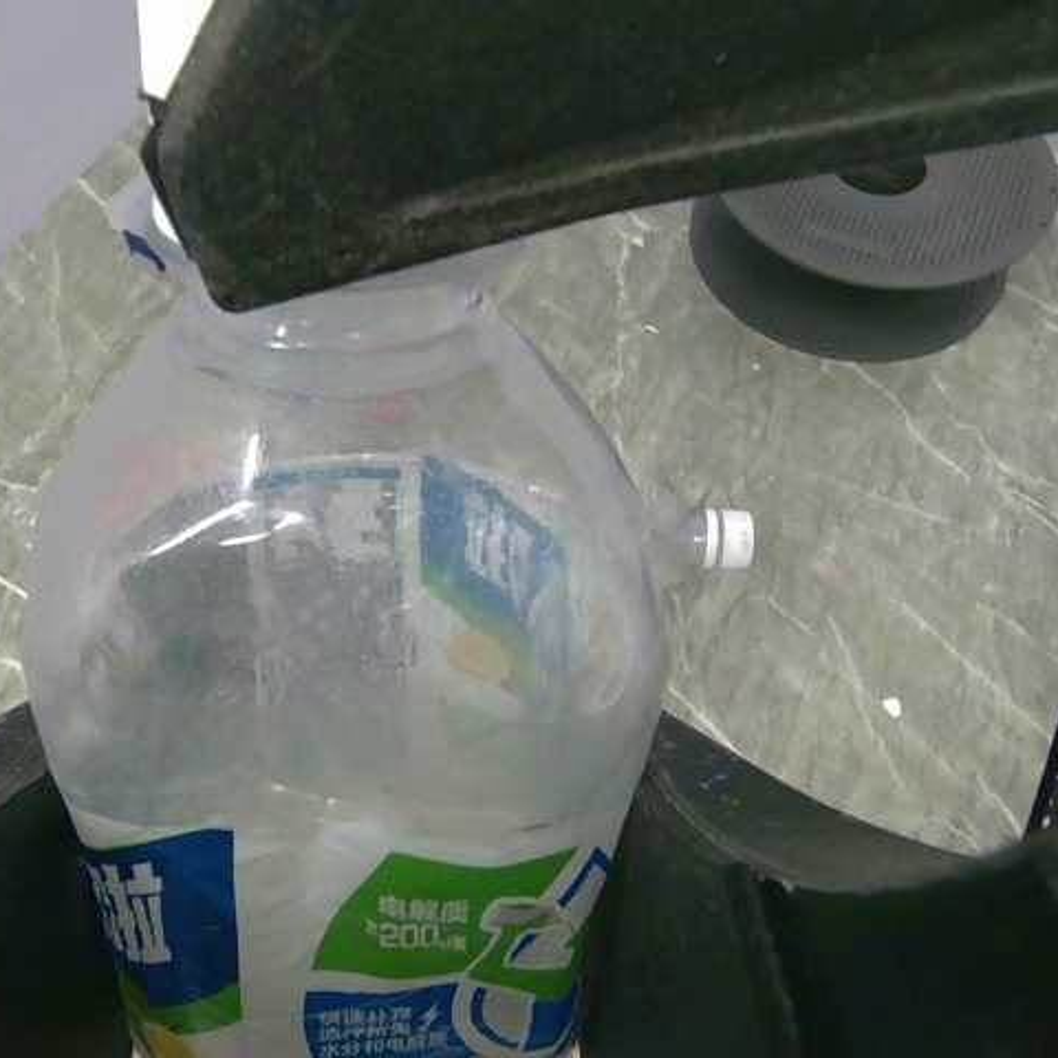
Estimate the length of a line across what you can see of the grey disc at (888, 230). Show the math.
Actual size ≈ 16.9 cm
Endpoints: (772, 250), (1057, 201)
Size in pixels = √((1057 - 772)² + (250 - 201)²) = 289 px
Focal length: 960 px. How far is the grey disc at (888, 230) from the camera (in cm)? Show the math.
Depth = focal length × actual size / size in pixels = 960 × 16.9 / 289 = 56.1 cm
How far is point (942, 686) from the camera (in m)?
0.480
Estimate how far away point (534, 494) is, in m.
0.079
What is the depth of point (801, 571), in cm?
51.5
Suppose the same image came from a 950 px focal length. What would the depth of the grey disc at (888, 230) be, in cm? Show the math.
Depth = focal length × actual size / size in pixels = 950 × 16.9 / 289 = 55.6 cm
